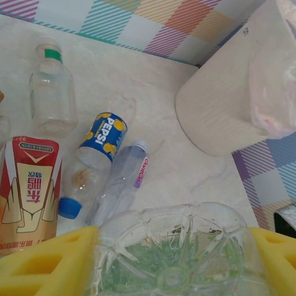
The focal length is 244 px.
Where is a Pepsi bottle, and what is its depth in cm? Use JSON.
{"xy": [101, 145], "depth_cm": 36.3}
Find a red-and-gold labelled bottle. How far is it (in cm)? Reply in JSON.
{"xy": [25, 192], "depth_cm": 27.2}
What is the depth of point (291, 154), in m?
0.65
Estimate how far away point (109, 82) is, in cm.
50.5
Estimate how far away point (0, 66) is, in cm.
37.4
